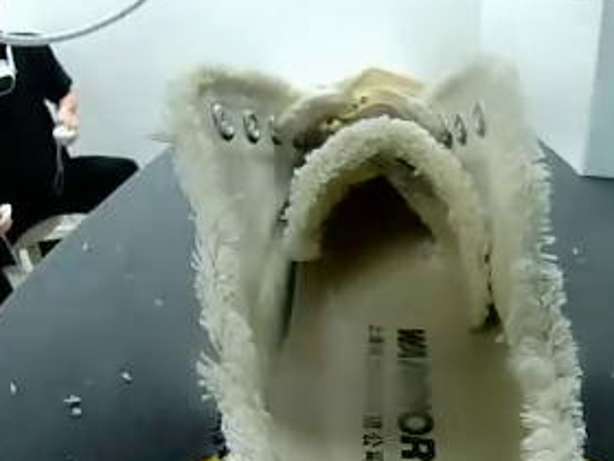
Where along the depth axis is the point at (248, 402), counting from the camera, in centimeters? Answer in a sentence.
The camera sees the point at (248, 402) at a depth of 8.3 cm.
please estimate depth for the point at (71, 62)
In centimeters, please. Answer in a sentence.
The depth of the point at (71, 62) is 157.2 cm.
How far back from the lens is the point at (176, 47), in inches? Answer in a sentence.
From the lens, the point at (176, 47) is about 60.9 in away.
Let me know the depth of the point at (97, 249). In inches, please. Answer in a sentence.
Measured from the camera, the point at (97, 249) is 10.6 in away.
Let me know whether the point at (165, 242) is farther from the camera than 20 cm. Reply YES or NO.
YES.
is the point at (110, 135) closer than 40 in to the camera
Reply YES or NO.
NO.
